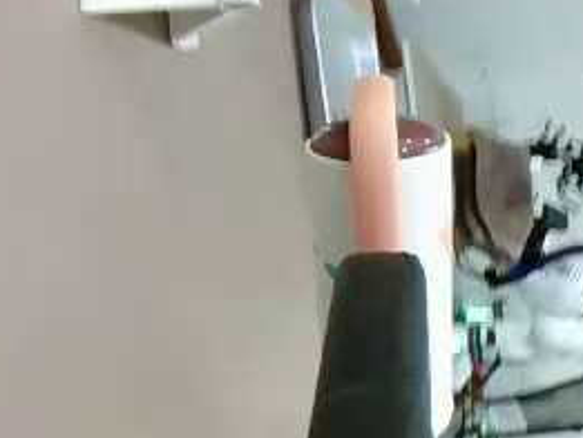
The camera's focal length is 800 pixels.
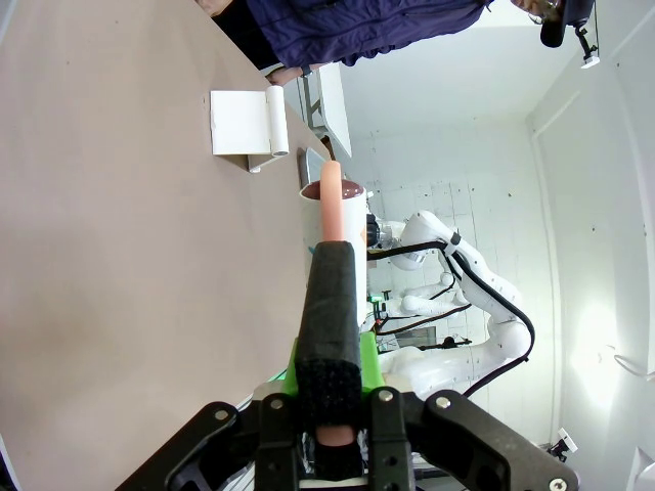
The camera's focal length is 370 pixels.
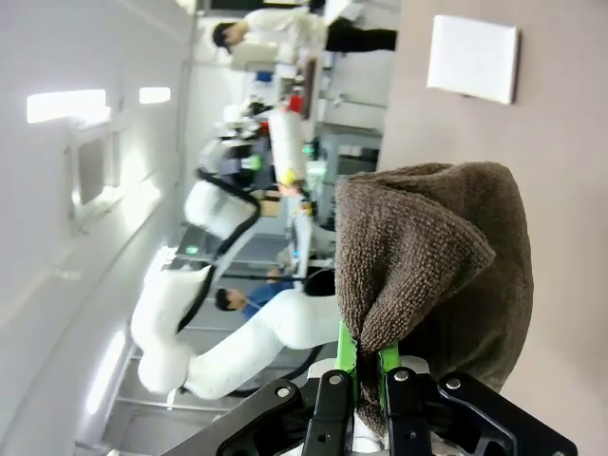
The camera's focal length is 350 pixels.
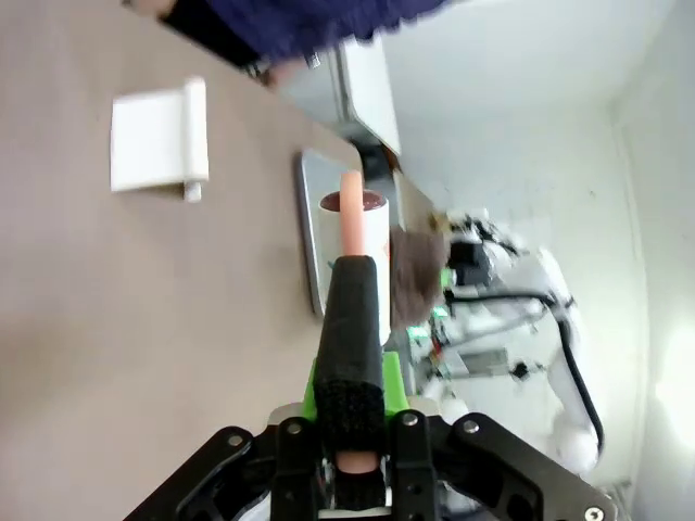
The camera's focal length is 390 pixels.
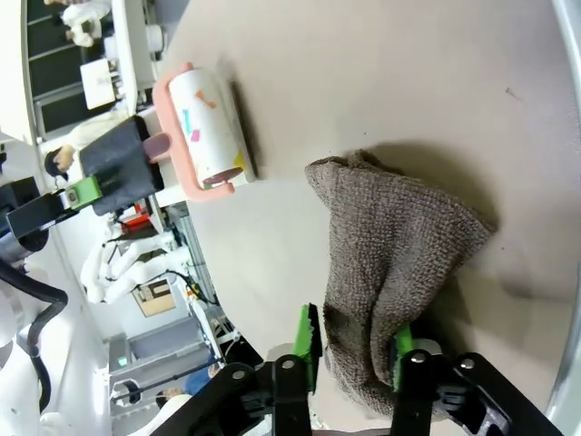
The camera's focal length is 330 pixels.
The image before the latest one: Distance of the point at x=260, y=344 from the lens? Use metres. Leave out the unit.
0.603
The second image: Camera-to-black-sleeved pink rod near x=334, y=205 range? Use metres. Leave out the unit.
0.159
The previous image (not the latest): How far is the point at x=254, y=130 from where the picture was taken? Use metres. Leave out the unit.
0.638
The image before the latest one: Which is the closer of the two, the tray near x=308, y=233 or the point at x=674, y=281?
tray near x=308, y=233
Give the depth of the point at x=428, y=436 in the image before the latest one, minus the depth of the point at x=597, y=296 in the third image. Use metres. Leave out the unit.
-0.134
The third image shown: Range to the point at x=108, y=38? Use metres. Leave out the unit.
2.405
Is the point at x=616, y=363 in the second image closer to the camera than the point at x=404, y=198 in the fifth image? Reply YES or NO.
NO
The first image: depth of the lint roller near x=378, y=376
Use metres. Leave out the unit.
0.123
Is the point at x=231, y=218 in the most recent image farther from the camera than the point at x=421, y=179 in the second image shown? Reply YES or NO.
NO
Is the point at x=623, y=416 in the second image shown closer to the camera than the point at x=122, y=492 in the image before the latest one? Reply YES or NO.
NO
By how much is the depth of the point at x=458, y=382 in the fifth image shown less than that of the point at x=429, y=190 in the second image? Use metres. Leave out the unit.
3.963
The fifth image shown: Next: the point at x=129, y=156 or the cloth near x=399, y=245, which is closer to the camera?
cloth near x=399, y=245
